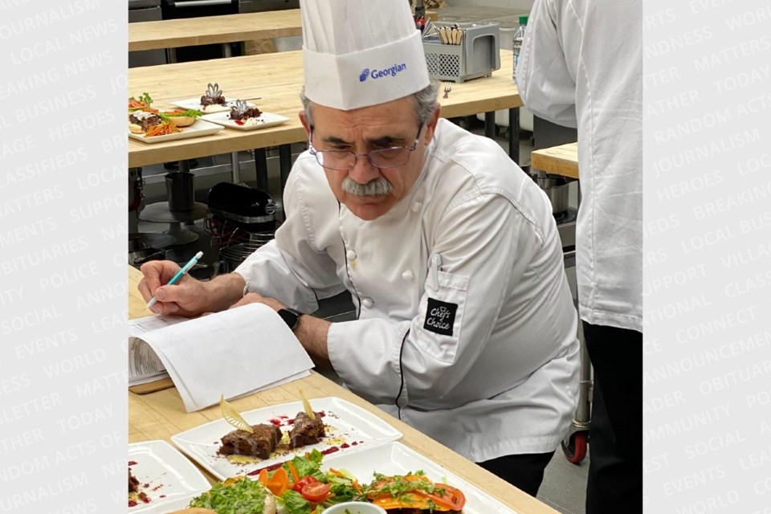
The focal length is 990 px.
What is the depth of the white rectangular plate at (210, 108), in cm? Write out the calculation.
Opposite edges: (172, 102), (253, 101)
Real size: about 32.5 cm
Apparent size = sqrt((253 - 172)^2 + (102 - 101)^2) = 81 px
Depth = focal length * real size / apparent size = 990 * 32.5 / 81 = 397.2 cm
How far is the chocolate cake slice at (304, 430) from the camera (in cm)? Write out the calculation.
Opposite edges: (302, 411), (302, 447)
Real size: about 5.6 cm
Apparent size = 447 - 411 = 36 px
Depth = focal length * real size / apparent size = 990 * 5.6 / 36 = 154.0 cm
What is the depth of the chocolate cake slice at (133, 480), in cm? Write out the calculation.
Opposite edges: (131, 467), (131, 492)
Real size: about 3.5 cm
Apparent size = 492 - 467 = 25 px
Depth = focal length * real size / apparent size = 990 * 3.5 / 25 = 138.6 cm
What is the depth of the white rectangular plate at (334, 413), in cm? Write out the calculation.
Opposite edges: (171, 440), (401, 434)
Real size: about 37.1 cm
Apparent size = sqrt((401 - 171)^2 + (440 - 434)^2) = 230 px
Depth = focal length * real size / apparent size = 990 * 37.1 / 230 = 159.7 cm
